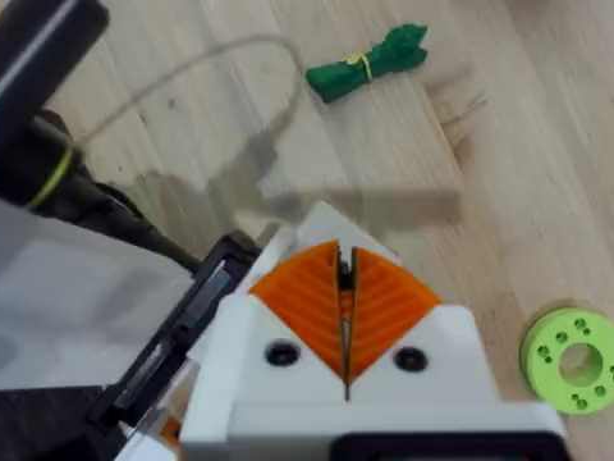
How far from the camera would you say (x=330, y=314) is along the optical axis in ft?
0.50

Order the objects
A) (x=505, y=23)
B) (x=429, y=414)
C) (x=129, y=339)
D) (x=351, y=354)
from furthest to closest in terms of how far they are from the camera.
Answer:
(x=505, y=23) → (x=129, y=339) → (x=351, y=354) → (x=429, y=414)

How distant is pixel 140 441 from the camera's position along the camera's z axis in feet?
0.75

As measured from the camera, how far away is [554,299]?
15.74 inches

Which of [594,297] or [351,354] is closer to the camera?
[351,354]

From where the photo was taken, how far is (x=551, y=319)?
385mm

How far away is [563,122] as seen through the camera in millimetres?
391

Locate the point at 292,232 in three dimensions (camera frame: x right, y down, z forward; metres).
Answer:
(-0.007, 0.001, 0.221)

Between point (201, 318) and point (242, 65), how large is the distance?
257mm

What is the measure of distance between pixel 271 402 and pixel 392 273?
0.230 feet

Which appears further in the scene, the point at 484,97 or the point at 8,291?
the point at 484,97

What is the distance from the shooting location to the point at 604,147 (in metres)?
0.39

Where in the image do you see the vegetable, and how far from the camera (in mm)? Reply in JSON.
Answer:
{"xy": [369, 64], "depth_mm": 374}

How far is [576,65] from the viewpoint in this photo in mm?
389

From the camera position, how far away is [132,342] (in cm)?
20.1

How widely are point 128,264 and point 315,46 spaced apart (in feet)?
0.93

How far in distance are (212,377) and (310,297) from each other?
46 mm

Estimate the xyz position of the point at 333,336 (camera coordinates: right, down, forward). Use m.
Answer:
(0.008, 0.032, 0.144)
